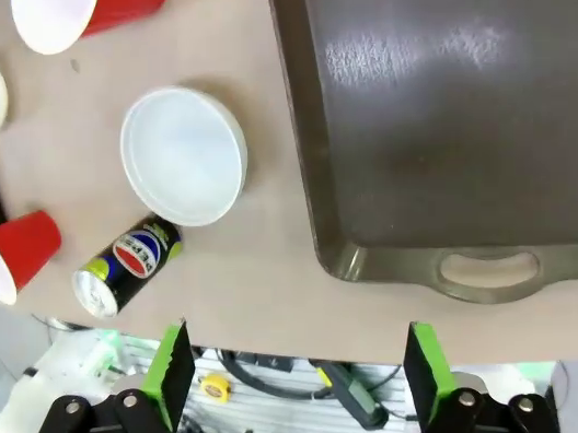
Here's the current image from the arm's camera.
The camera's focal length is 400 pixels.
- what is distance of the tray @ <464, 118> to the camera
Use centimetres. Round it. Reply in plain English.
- From the look of it, the tray @ <464, 118> is 26 centimeters from the camera.
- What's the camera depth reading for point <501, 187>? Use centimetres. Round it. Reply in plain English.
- Point <501, 187> lies at roughly 28 centimeters from the camera.
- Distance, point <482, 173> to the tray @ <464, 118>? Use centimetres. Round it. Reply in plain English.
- Measured point to point, point <482, 173> and the tray @ <464, 118> are 5 centimeters apart.
